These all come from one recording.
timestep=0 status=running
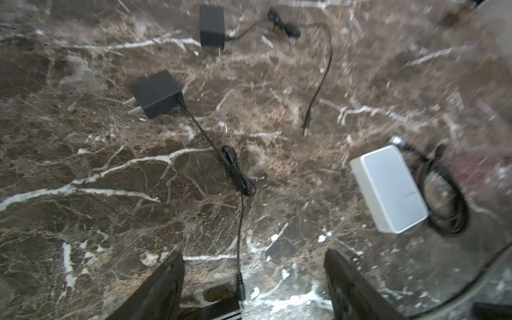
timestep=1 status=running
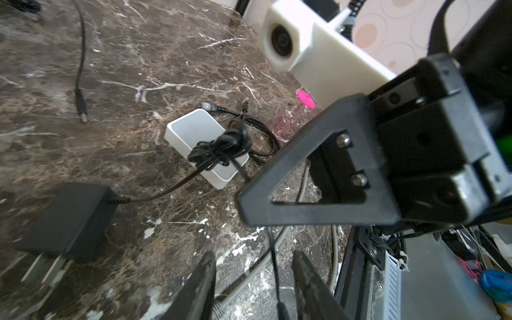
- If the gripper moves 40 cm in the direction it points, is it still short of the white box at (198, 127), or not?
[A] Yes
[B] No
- B
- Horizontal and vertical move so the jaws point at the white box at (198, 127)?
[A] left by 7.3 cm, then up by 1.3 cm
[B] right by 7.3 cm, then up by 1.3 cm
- A
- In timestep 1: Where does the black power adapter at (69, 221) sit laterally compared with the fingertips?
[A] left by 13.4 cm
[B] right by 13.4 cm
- A
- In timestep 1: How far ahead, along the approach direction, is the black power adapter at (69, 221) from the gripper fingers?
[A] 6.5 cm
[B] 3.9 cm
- B
